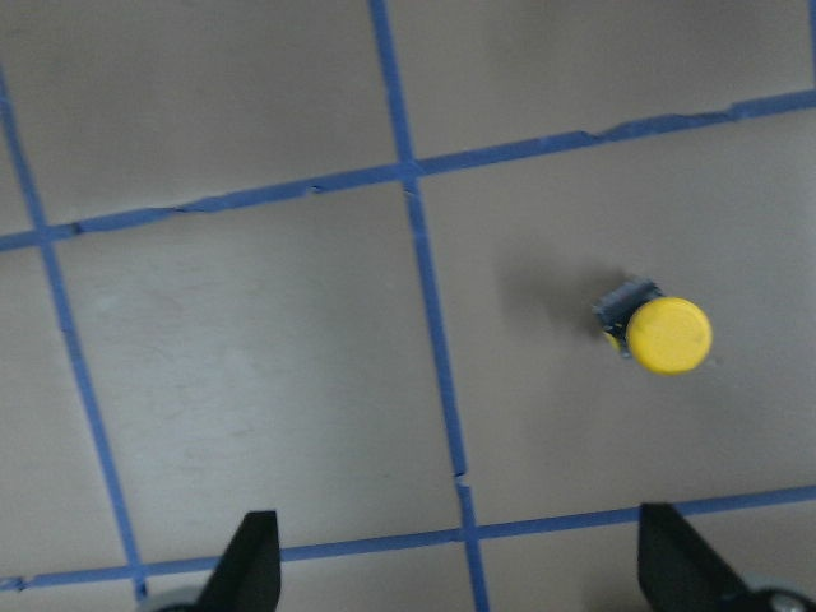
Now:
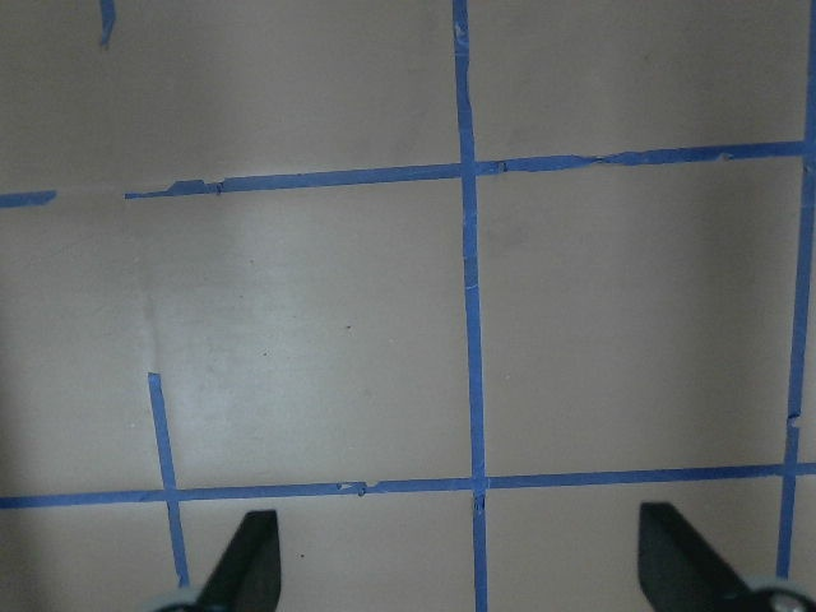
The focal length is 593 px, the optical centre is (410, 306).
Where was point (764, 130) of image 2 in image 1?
[350, 155]
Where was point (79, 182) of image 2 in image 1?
out of view
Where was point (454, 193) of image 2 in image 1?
[34, 263]
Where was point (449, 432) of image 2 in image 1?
[92, 520]
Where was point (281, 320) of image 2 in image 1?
out of view
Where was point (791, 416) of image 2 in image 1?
[457, 473]
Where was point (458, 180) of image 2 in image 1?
[35, 248]
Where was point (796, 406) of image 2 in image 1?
[460, 461]
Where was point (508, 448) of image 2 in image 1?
[157, 532]
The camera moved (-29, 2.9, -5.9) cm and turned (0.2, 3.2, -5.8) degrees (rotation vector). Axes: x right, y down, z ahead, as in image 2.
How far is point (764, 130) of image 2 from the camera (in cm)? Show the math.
Same point in image 1: (350, 155)
Lens distortion: small
Corrected for the turn = (350, 155) rotated by (-0.2, -3.2, 5.8) degrees = (332, 149)
Shift in x = 332 − 764 = -432 px
Pixels from centre = 332 − 410 = -78 px
Depth = (focal length × move right − pixels from centre × move ahead) ÷ shift = (593 × (-29) − (-78) × (-5.9)) ÷ (-432) = (-17197 − 460.2) ÷ (-432) = -17657.2 ÷ (-432) = 40.9 cm
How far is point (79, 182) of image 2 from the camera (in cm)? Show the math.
Same point in image 1: out of view, so can't triangulate
Depth by eye ≈ 43.3 cm
